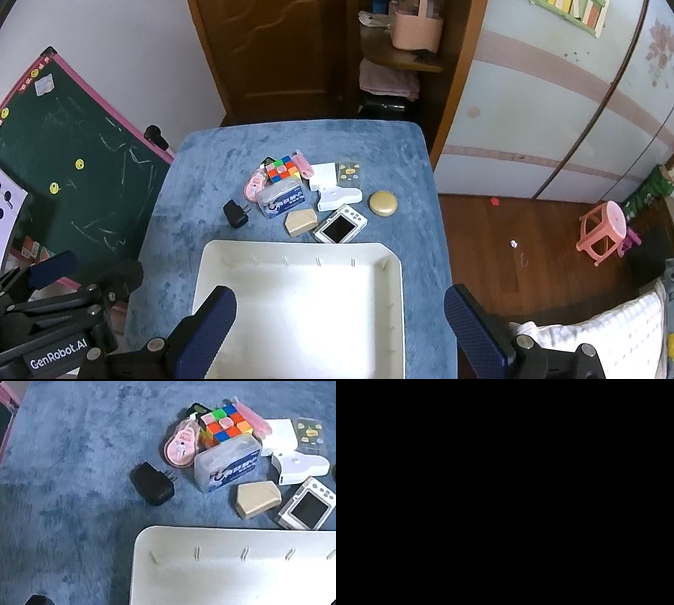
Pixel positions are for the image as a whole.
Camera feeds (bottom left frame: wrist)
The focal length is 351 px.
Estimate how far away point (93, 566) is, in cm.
43.2
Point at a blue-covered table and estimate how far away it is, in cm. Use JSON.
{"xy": [86, 441], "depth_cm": 51.6}
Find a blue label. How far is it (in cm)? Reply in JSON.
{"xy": [232, 468], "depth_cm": 45.3}
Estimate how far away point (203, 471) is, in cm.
44.1
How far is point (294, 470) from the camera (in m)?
0.465
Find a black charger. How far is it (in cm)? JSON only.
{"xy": [153, 484], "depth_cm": 46.1}
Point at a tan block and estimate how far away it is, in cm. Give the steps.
Pixel: (258, 499)
Edges: (234, 502), (281, 496)
Apparent size = √((281 - 234)² + (502 - 496)²) = 47 px
Physical size ≈ 6.4 cm
Distance from the camera = focal length × physical size / apparent size = 351 × 6.4 / 47 = 47.8 cm
